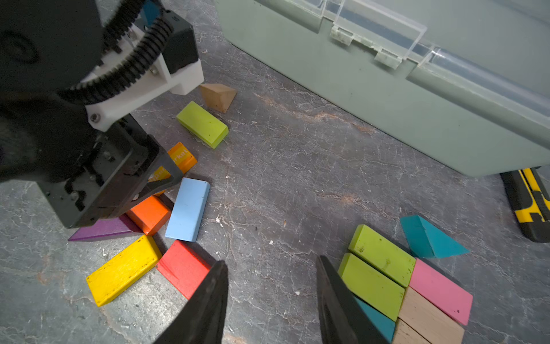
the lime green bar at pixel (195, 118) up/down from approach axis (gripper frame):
1.2 inches up
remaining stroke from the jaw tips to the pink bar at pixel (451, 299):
2.2 inches
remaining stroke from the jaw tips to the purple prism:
3.0 inches
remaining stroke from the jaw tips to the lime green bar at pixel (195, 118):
7.0 inches
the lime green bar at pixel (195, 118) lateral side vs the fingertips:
left
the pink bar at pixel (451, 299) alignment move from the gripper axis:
7.0 inches to the right, then 4.2 inches down
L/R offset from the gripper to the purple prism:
5.7 inches to the left
